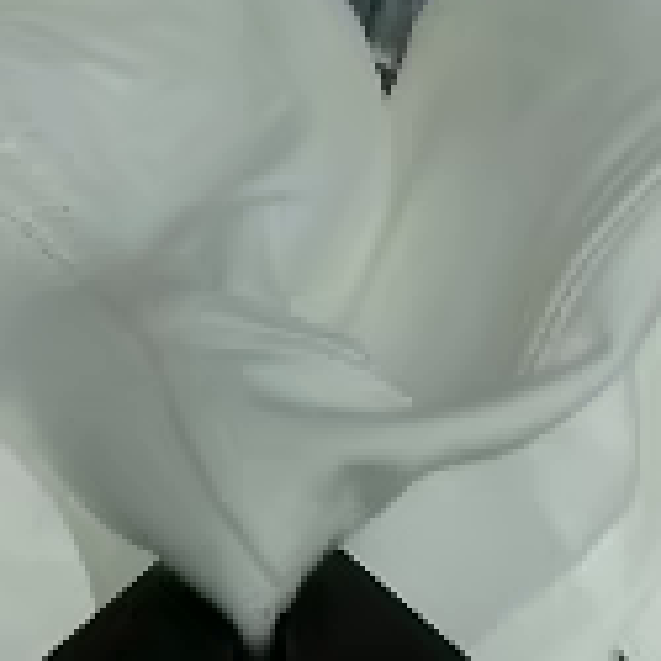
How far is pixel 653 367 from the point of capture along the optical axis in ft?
1.182

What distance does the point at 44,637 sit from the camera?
0.421 m

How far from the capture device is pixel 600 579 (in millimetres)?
365

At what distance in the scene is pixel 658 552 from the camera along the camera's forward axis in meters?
0.367
